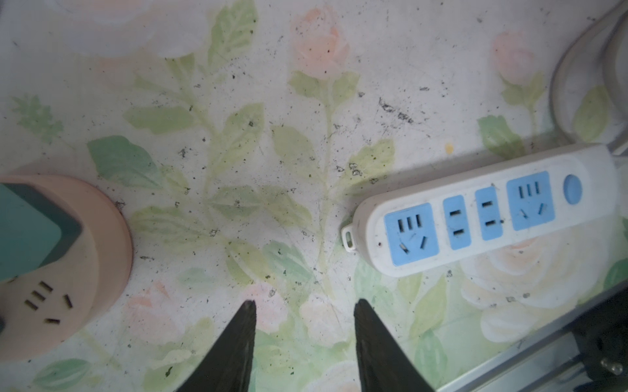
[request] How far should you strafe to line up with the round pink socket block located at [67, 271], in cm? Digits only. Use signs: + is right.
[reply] -13.7
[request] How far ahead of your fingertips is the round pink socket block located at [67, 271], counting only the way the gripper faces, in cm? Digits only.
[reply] 3.1
